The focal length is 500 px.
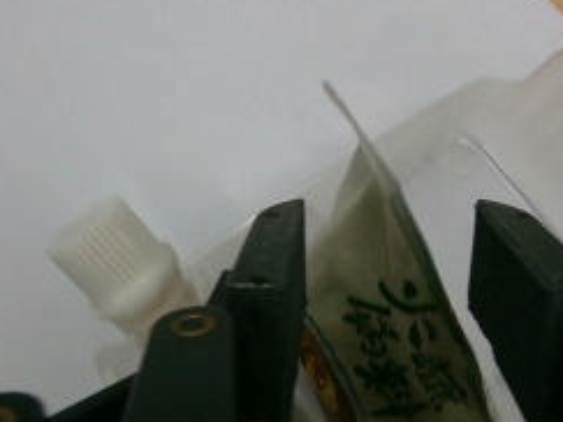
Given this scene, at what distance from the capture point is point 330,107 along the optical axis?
0.297m

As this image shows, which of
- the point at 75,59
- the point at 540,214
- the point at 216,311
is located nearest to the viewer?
the point at 216,311

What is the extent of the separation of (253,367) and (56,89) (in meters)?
0.262

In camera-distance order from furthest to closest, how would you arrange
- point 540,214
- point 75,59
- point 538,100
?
point 75,59 → point 540,214 → point 538,100

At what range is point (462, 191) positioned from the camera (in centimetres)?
28.2

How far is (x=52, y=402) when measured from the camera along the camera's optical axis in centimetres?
24.0

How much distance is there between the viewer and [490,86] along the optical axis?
9.84 inches

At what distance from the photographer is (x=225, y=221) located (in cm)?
27.1

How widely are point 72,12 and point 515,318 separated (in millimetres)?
311

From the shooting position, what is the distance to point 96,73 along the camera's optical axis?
0.976 ft

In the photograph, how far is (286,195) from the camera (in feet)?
0.909

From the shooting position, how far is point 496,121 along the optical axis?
0.871 feet

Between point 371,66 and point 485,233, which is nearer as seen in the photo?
point 485,233

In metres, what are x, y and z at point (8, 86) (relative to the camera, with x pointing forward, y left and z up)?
(0.291, 0.146, 0.067)

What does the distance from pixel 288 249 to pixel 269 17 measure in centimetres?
26.4

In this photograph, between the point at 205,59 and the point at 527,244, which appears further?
the point at 205,59

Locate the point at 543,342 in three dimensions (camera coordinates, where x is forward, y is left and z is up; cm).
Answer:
(7.0, -3.9, -1.9)

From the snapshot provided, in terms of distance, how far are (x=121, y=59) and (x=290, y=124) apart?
104 millimetres

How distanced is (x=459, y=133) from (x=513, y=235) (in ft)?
0.744

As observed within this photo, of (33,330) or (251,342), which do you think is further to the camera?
(33,330)

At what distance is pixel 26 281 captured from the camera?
0.843 ft

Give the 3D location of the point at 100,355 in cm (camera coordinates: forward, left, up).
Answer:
(24.4, 8.2, -6.7)

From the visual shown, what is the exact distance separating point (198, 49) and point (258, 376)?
26.3cm
